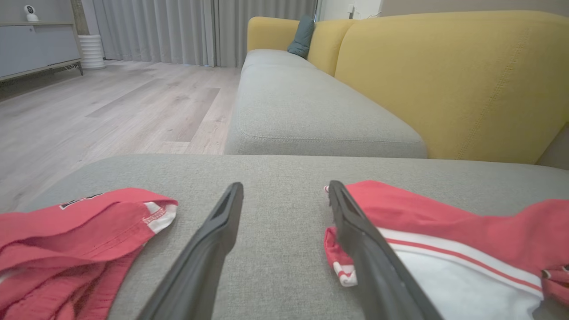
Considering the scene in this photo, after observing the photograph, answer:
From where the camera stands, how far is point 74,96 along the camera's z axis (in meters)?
1.61

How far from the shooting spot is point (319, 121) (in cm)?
58.6

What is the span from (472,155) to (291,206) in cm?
59.3

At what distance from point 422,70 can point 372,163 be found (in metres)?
0.53

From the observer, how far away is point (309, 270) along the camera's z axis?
0.617 feet

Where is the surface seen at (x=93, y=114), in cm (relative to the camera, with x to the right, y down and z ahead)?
(-124.3, -36.4, 136.9)

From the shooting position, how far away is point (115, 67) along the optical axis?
264.5 cm

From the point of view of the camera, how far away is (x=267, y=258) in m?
0.19

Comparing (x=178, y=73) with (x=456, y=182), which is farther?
(x=178, y=73)

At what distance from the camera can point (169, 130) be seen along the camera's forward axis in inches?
49.49

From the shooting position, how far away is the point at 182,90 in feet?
6.56

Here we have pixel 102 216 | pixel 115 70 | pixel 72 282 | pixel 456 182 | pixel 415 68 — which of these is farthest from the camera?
pixel 115 70

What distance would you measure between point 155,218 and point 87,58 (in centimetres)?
327.2

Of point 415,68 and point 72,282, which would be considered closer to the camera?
point 72,282

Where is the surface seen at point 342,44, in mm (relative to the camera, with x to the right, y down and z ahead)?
(370, -810, 1384)

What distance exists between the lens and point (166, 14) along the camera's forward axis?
9.456 ft

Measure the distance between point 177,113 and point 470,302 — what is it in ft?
5.52

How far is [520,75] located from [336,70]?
110.2cm

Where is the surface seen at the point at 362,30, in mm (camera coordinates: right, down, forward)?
(412, -735, 1121)

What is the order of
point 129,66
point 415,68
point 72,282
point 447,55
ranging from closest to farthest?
1. point 72,282
2. point 447,55
3. point 415,68
4. point 129,66

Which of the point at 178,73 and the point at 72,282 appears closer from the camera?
the point at 72,282

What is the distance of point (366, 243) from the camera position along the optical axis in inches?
2.81

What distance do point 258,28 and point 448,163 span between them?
259.8 cm
